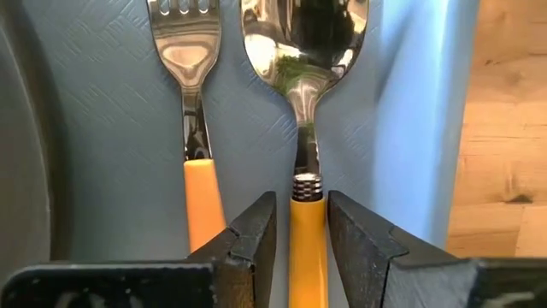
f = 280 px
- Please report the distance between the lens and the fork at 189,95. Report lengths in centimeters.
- Estimated at 9.7 centimeters.
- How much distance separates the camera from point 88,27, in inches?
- Approximately 3.8 inches.
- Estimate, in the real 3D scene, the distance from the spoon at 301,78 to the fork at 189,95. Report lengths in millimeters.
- I'd say 40 millimeters.
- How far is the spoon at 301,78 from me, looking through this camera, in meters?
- The spoon at 301,78 sits about 0.099 meters away.
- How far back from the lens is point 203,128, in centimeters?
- About 9.8 centimeters from the camera.
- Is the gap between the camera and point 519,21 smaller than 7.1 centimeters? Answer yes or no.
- no
